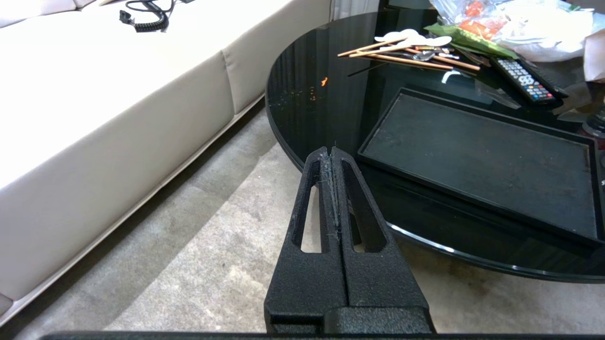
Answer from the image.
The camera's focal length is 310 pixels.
Please report the distance between the lens and the point at [179, 326].
a) 35.2 centimetres b) 76.1 centimetres
b
30 centimetres — is the point at [384, 145] closer than that to the camera?
a) Yes b) No
b
Measure the straight-line distance from the point at [213, 197] to the point at [439, 111].
a) 76.2 centimetres b) 46.4 centimetres
a
Tell me the distance from the camera to the point at [205, 53].
a) 158.8 centimetres b) 93.5 centimetres
b
Is the point at [213, 197] farther from the camera than the point at [441, 74]?
a) No b) Yes
b
Kindly provide the distance between the point at [572, 89] and the point at [441, 74].
a) 18.5 centimetres b) 28.5 centimetres c) 12.0 centimetres d) 44.0 centimetres
b
